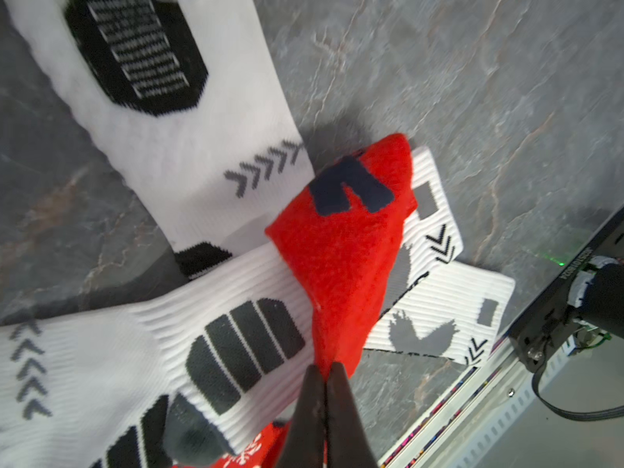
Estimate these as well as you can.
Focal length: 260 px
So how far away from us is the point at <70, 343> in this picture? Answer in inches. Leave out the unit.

5.0

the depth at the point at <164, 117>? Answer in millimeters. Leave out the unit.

120

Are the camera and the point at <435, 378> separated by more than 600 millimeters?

no

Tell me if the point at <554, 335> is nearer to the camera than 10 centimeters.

no

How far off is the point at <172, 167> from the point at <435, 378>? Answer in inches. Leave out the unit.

10.2

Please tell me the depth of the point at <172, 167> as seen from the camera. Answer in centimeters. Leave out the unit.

12.6

